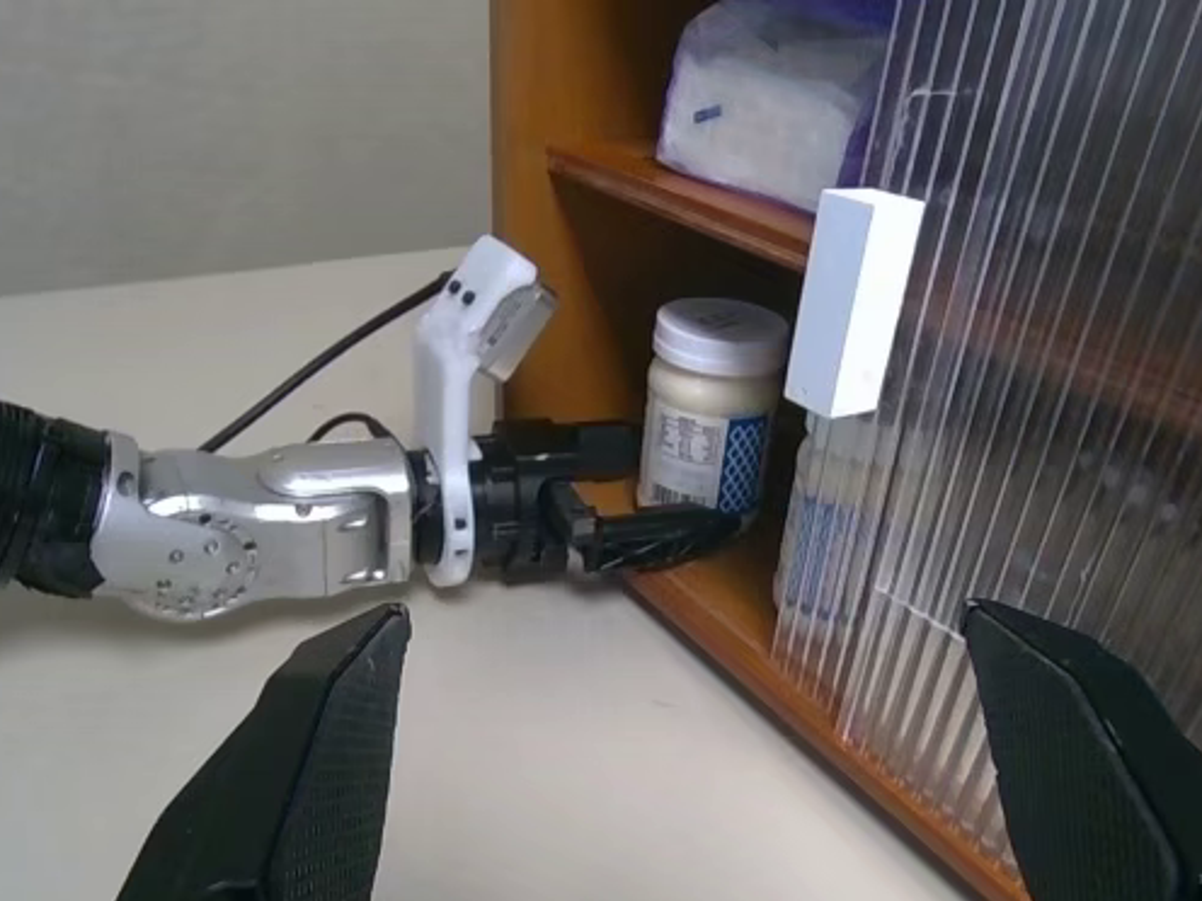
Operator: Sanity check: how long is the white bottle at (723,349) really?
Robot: 7.9 cm
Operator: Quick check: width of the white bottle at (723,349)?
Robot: 4.7 cm
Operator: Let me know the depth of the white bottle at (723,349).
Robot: 34.7 cm
